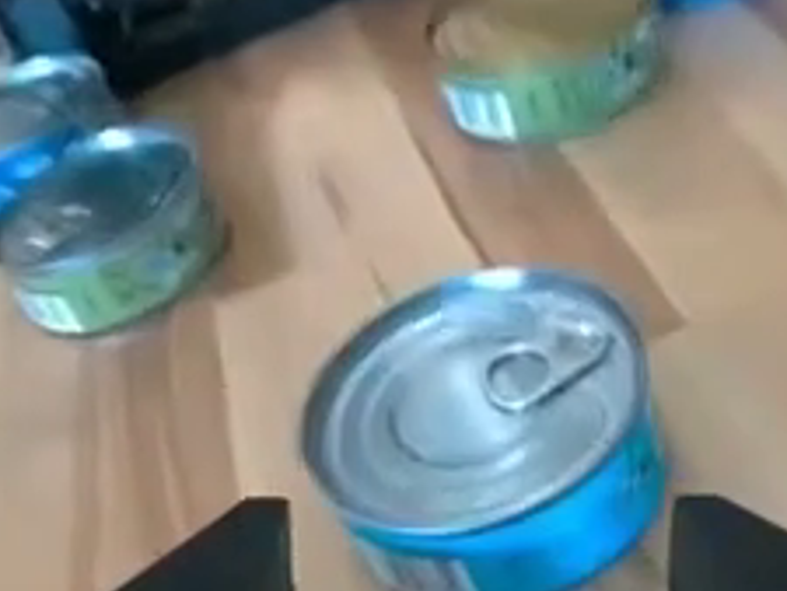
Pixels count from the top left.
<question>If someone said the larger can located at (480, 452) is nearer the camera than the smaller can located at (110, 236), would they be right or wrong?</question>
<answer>right</answer>
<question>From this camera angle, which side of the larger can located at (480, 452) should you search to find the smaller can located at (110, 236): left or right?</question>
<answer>left</answer>
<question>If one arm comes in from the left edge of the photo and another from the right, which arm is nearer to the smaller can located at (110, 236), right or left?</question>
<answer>left</answer>
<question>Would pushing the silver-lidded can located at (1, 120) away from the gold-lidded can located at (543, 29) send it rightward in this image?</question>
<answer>no</answer>
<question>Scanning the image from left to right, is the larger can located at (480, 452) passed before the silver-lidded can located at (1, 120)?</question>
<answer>no</answer>
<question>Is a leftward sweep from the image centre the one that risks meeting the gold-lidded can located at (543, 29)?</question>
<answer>no</answer>
